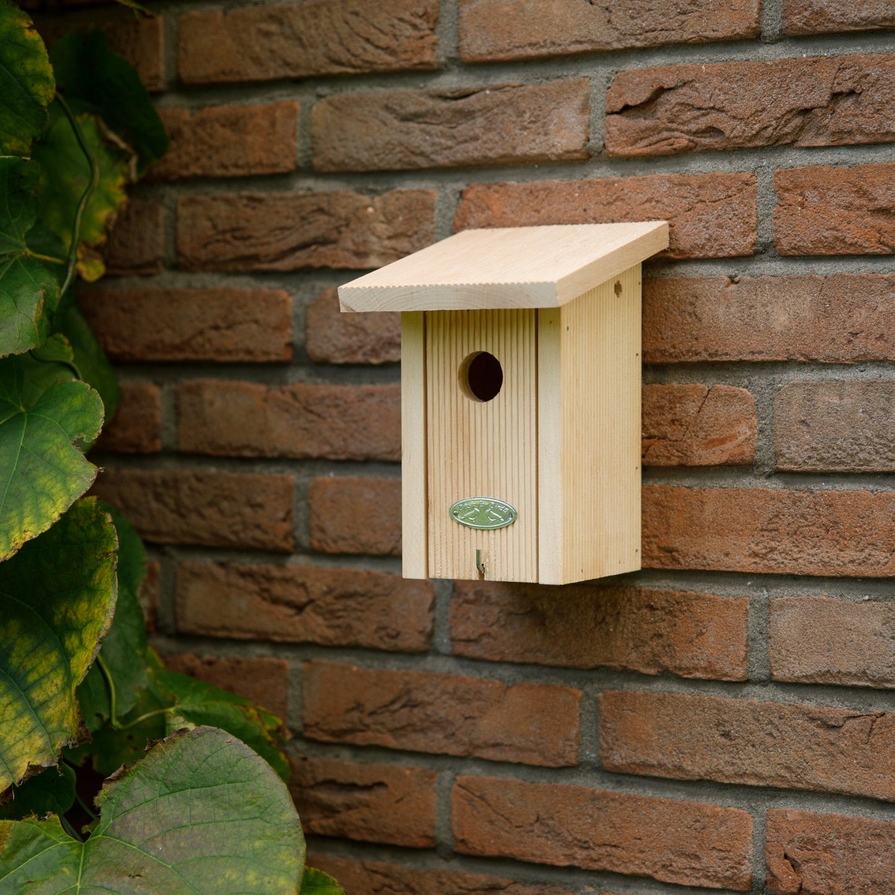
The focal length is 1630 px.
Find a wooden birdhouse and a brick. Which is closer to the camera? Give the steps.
Wooden birdhouse: pixel (521, 398), depth: about 105.7 cm
Brick: pixel (631, 198), depth: about 117.0 cm
Depths: 105.7 < 117.0
Answer: wooden birdhouse
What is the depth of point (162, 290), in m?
1.31
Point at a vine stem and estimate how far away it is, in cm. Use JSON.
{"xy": [84, 194], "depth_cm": 119.3}
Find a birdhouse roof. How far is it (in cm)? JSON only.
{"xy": [508, 267], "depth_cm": 105.1}
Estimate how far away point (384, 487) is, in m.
1.25
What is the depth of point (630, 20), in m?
1.16
